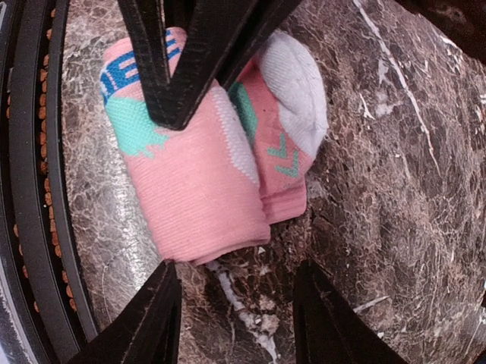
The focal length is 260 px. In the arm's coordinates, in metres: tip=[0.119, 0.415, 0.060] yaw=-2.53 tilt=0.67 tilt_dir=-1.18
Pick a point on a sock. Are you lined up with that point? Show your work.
Sock: at (194, 174)
Where the gripper would land, going straight down: (222, 245)
Error right in the image ≈ -0.014 m
Error up in the image ≈ 0.033 m
Image right, in the arm's axes = (cos(yaw), sin(yaw)) = (cos(-2.53), sin(-2.53)) = (-0.819, -0.574)
Image up, in the arm's axes = (-sin(yaw), cos(yaw)) = (0.574, -0.819)
Move = error right · image right + error up · image up = -0.014 · (-0.819, -0.574) + 0.033 · (0.574, -0.819) = (0.030, -0.019) m
Target = tip + move = (0.119, 0.415) + (0.030, -0.019) = (0.149, 0.396) m
Distance to move = √(0.030² + (-0.019)²) = 0.036 m
Lined up (within 0.02 m)? 0.036 ≥ 0.02, so no
